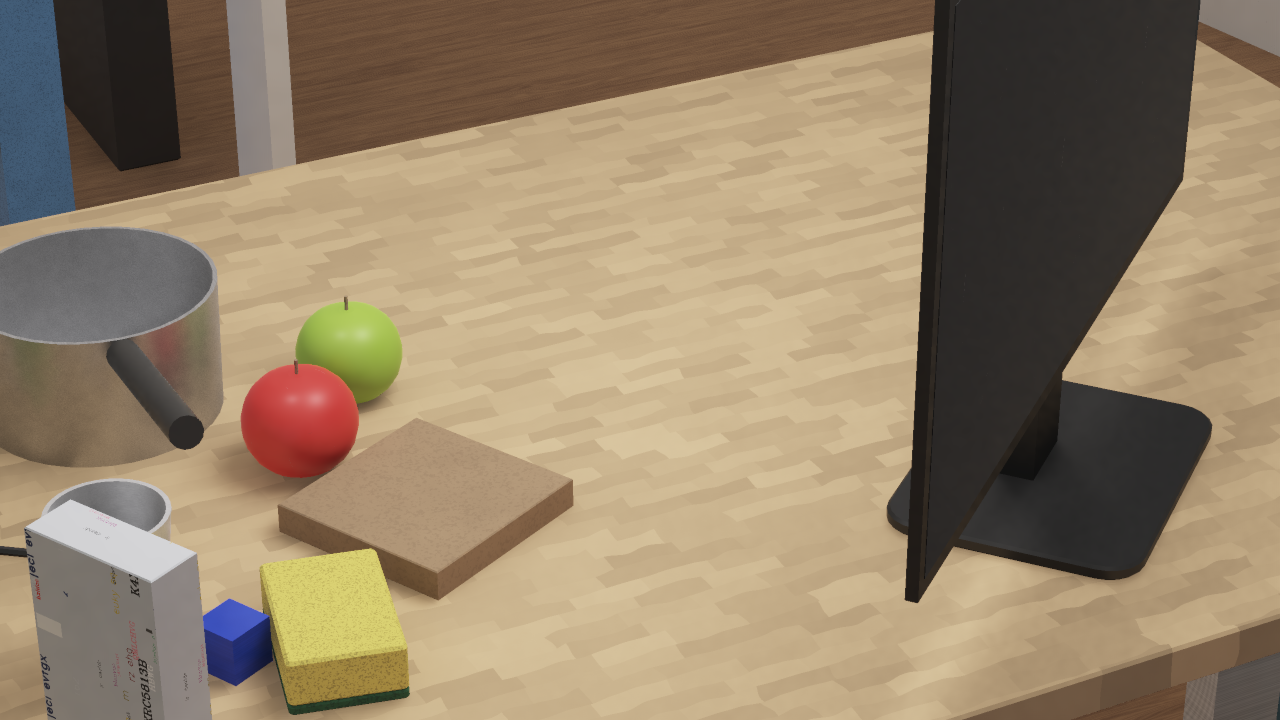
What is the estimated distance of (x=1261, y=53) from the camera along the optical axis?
16.135 ft

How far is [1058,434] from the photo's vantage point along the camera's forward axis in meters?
1.962

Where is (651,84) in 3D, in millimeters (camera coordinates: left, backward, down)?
(-19, -4813, -453)

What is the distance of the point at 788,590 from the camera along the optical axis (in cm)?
181.8

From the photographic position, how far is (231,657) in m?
1.722

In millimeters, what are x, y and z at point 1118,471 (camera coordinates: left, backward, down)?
(-314, -1921, 73)

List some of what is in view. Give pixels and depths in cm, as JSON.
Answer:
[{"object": "sponge", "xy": [334, 631], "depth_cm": 171.5}, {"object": "monitor", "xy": [1032, 278], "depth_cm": 175.5}]

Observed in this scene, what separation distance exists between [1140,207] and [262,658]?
2.253ft

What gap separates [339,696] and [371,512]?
181 millimetres

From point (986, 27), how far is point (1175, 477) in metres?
0.475

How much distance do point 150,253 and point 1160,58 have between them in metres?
0.708

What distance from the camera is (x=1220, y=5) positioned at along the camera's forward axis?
4.985 meters

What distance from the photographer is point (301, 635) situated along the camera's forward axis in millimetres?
1711

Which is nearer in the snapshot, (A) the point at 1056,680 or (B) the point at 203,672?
(B) the point at 203,672

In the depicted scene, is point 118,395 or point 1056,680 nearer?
point 1056,680

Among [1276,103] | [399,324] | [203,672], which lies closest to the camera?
[203,672]

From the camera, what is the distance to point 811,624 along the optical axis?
5.858 ft

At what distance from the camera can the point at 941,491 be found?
1.652 metres
